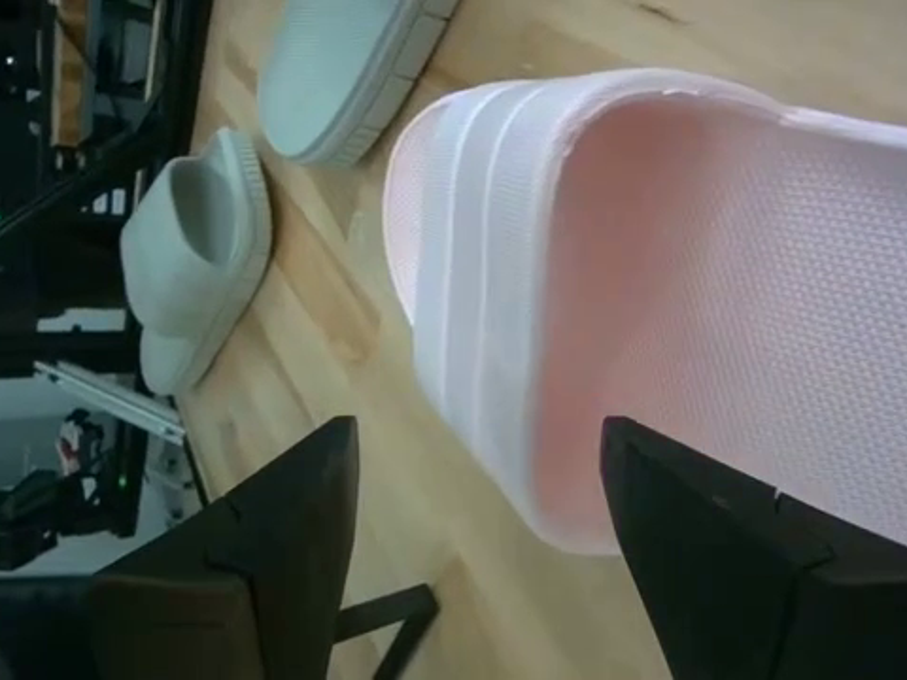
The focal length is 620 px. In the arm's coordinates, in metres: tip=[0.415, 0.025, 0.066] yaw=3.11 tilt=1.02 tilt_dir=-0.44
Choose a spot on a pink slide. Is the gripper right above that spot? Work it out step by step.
Pink slide: pixel (707, 261)
Going straight down, the gripper lands at: (553, 433)
Gap right in the picture ≈ 0.000 m
Gap up in the picture ≈ 0.035 m
Picture right, in the arm's axes = (cos(yaw), sin(yaw)) = (cos(3.11), sin(3.11)) = (-1.000, 0.032)
Picture up, in the arm's axes = (-sin(yaw), cos(yaw)) = (-0.032, -1.000)
Move = gap right × picture right + gap up × picture up = 0.000 × (-1.000, 0.032) + 0.035 × (-0.032, -1.000) = (-0.001, -0.035) m
New position = tip + move = (0.415, 0.025) + (-0.001, -0.035) = (0.414, -0.010) m
Length of the move = √((-0.001)² + (-0.035)²) = 0.035 m
Lined up (within 0.02 m)? 0.035 ≥ 0.02, so no
